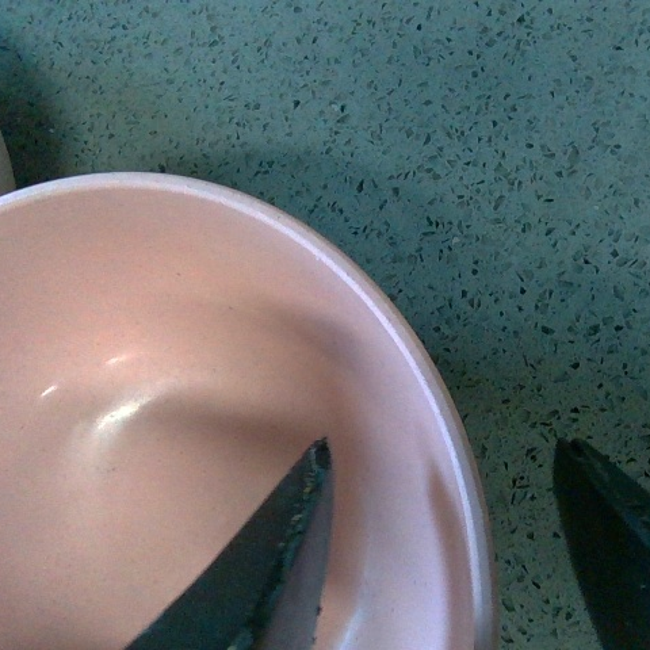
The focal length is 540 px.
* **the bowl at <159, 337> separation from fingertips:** 0.075 metres
